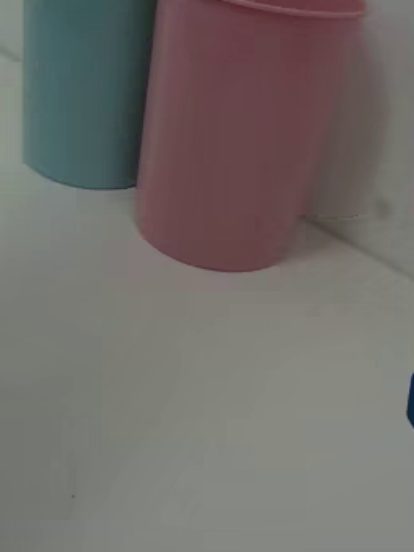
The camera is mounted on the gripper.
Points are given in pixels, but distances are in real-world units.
Straight-line distance, pixel (306,155) to pixel (293,151): 1.9 cm.
The image puts pixel (306,155) at a depth of 49.7 cm.
The range from the camera to pixel (373,403) is 44.2 cm.
The estimated distance from pixel (96,86) to pixel (363,549) is 40.5 cm.
Pixel (293,151) lies at roughly 48.3 cm from the camera.
